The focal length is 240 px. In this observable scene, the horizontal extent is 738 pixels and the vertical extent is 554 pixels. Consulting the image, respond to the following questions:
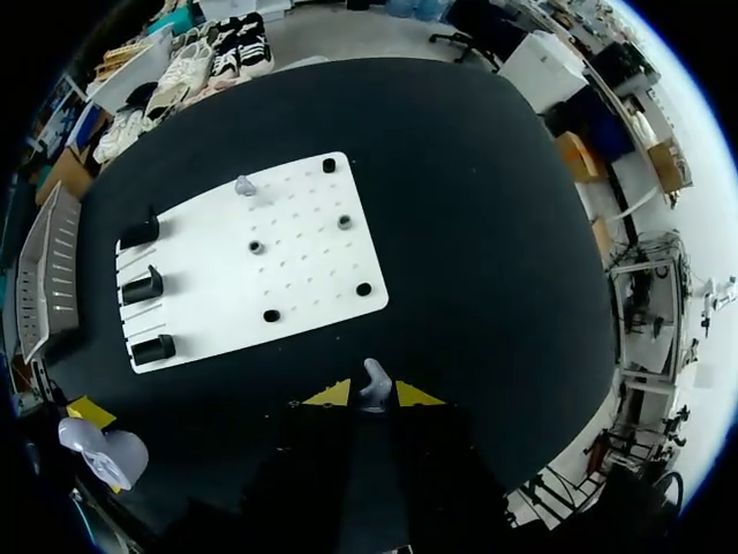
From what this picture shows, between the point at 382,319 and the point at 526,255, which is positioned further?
the point at 526,255

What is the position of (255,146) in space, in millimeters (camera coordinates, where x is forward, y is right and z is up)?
(207, -129, 156)

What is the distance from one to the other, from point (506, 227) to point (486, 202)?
0.038 metres

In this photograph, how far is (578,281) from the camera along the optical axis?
0.266 meters

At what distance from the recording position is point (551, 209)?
0.867 ft

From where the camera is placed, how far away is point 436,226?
0.231 m

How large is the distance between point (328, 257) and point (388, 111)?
0.196 metres

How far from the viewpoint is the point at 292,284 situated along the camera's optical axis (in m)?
0.198

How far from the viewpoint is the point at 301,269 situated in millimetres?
200

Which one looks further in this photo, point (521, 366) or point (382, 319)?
point (521, 366)

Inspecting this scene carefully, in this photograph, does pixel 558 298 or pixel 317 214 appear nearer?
pixel 317 214

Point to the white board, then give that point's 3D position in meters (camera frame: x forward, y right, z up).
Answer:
[301,278], at (0.200, -0.061, 0.009)

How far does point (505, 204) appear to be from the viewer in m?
0.248

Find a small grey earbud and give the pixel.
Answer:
[375,384]

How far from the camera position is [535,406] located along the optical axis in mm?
242

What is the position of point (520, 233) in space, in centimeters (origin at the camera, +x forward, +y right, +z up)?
(24.9, 17.6, 6.7)

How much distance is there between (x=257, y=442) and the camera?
0.189 meters

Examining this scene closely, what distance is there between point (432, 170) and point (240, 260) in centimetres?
21.4

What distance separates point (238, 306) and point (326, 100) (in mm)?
251
